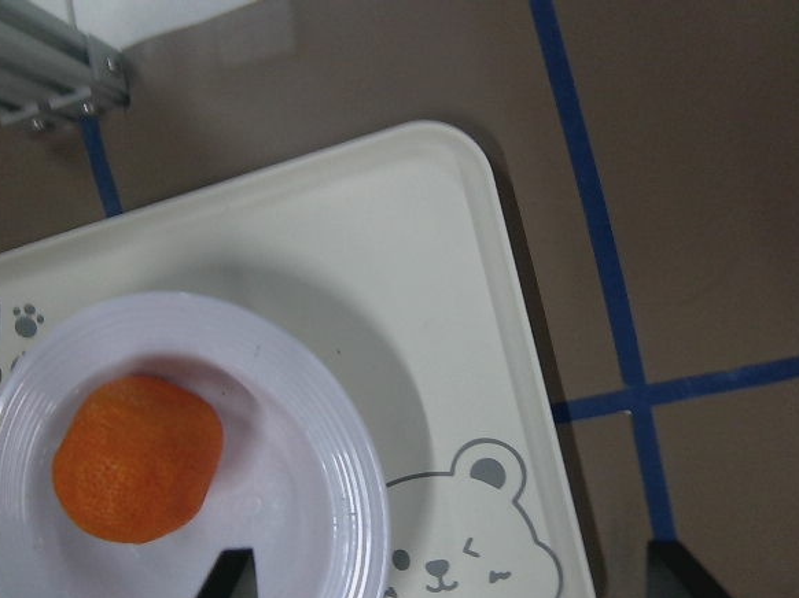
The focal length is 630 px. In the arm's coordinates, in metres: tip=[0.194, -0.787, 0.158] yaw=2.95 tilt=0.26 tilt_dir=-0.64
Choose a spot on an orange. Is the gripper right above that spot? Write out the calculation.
Orange: at (136, 460)
Spot straight below the gripper: (497, 456)
Offset right in the picture ≈ -0.143 m
Offset up in the picture ≈ 0.009 m
Picture right, in the arm's axes = (cos(yaw), sin(yaw)) = (cos(2.95), sin(2.95)) = (-0.982, 0.190)
Picture up, in the arm's axes = (-sin(yaw), cos(yaw)) = (-0.190, -0.982)
Move = offset right × picture right + offset up × picture up = -0.143 × (-0.982, 0.190) + 0.009 × (-0.190, -0.982) = (0.139, -0.036) m
New position = tip + move = (0.194, -0.787) + (0.139, -0.036) = (0.333, -0.823) m
Distance to move = √(0.139² + (-0.036)²) = 0.144 m
Lined up (within 0.02 m)? 0.144 ≥ 0.02, so no
